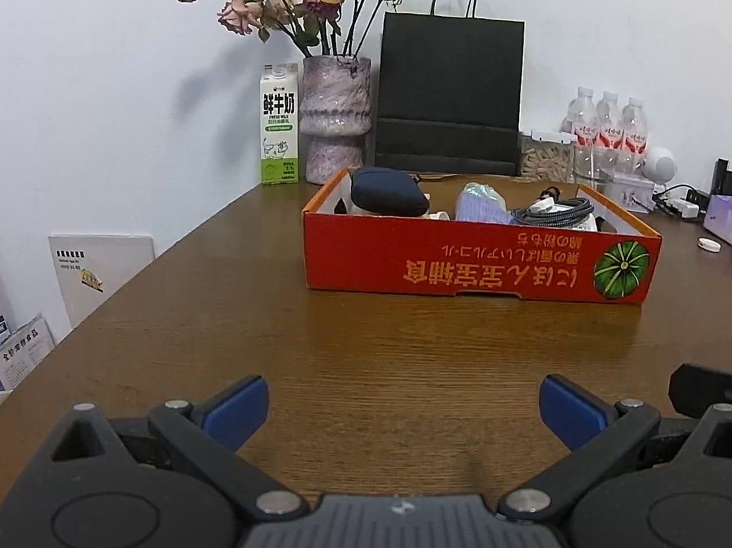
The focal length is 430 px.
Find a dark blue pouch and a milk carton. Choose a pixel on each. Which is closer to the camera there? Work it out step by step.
Dark blue pouch: pixel (388, 192), depth: about 39.0 cm
Milk carton: pixel (280, 125), depth: about 76.0 cm
Comparison: 39.0 < 76.0
Closer to the camera: dark blue pouch
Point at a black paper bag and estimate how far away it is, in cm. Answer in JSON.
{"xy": [451, 91], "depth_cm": 71.7}
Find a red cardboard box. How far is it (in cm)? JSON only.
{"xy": [477, 262], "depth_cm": 36.7}
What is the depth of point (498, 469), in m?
0.206
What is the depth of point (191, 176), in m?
0.904
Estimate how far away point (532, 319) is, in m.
0.354
